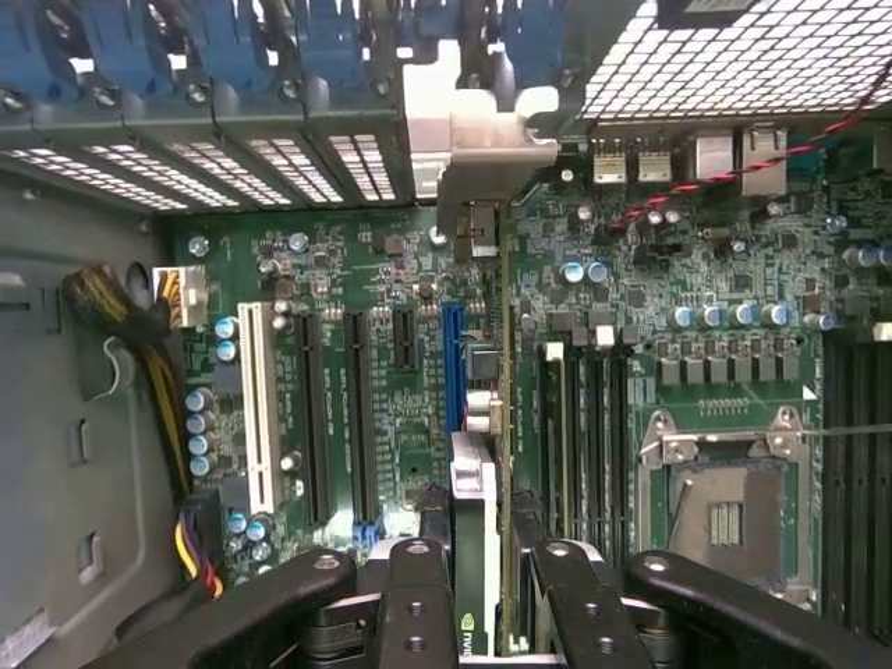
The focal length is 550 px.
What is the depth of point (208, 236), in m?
0.228
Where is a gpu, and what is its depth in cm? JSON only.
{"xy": [475, 516], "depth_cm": 13.5}
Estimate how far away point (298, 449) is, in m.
0.233
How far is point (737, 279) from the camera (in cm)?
23.3
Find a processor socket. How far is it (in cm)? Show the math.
Location: (725, 508)
Edges: (637, 507), (810, 505)
Size in pixels = sqrt((810 - 637)**2 + (507 - 505)**2) = 173 px
Actual size ~ 7.7 cm
Distance from the camera = focal length * actual size / size in pixels = 550 * 7.7 / 173 = 24.5 cm
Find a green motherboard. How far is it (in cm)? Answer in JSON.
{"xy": [389, 279], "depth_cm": 23.1}
